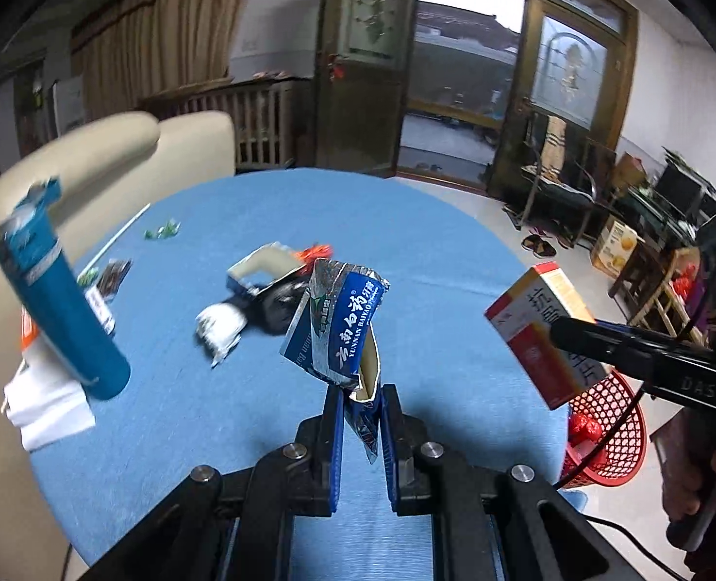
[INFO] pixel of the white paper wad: 219,329
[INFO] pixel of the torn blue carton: 336,319
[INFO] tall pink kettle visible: no
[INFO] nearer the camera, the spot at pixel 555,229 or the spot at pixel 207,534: the spot at pixel 207,534
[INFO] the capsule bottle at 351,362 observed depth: not in this picture
